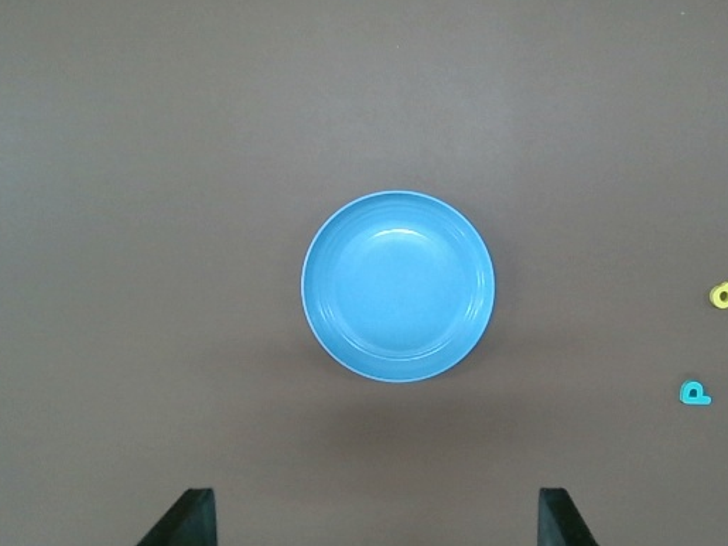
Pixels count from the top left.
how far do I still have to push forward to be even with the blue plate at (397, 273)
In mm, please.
Approximately 417 mm.
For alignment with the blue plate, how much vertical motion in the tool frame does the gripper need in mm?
46 mm up.
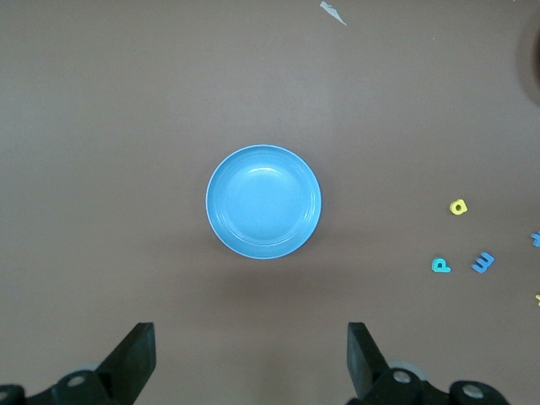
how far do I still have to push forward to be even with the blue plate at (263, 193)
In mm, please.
Approximately 416 mm.
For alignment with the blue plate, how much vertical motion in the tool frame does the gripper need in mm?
48 mm up.
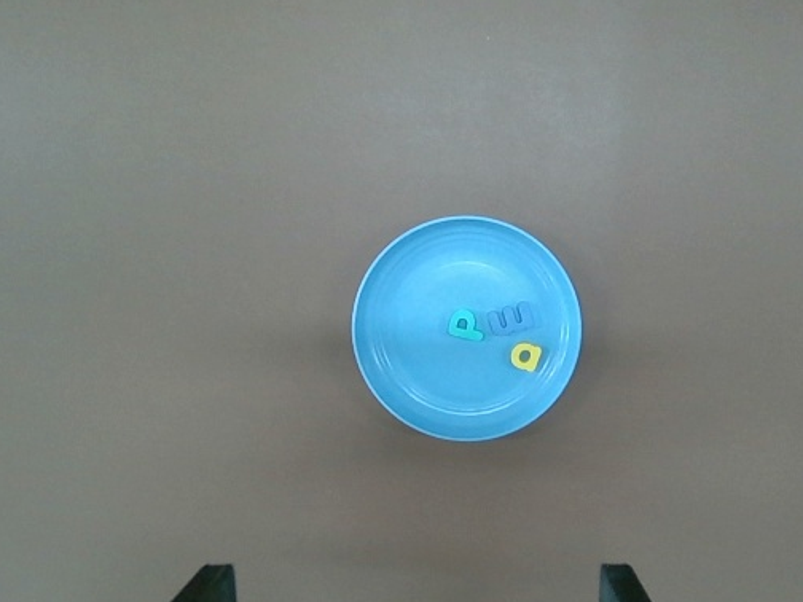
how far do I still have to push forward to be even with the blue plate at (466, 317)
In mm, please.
Approximately 383 mm.
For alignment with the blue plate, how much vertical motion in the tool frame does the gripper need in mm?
52 mm up.
